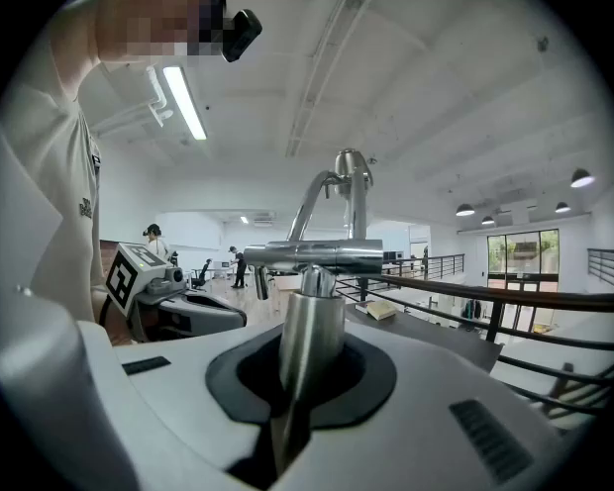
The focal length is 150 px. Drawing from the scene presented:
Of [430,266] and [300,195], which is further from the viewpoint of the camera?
[430,266]

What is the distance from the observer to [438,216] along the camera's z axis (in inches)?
168.52

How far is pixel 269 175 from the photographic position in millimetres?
2982

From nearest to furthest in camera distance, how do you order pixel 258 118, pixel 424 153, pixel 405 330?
1. pixel 405 330
2. pixel 258 118
3. pixel 424 153

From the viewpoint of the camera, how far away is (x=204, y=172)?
2.619 metres

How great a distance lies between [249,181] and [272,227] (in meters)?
2.646

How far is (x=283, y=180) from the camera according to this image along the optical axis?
10.029ft

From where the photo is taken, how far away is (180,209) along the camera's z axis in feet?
8.186

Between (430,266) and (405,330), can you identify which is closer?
(405,330)

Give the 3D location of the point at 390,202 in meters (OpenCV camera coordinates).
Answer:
(2.338, -1.199, 3.779)

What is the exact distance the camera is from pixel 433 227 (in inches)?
176.54

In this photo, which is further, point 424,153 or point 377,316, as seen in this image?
point 424,153

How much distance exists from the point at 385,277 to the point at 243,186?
9.832ft

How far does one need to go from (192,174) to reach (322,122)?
2830 millimetres

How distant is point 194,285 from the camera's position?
3.823 m

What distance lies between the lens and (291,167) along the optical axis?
3.096 metres

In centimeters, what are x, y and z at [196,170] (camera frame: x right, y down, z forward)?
(-236.4, -159.8, 256.9)

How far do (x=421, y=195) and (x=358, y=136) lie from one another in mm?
3160

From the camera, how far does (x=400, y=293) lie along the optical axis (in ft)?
12.306

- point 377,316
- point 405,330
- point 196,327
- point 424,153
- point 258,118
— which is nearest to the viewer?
point 196,327

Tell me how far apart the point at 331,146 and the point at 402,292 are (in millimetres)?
4246

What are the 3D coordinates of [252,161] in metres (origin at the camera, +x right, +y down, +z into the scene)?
(-1.191, -1.814, 2.881)

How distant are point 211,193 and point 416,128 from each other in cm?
422.6
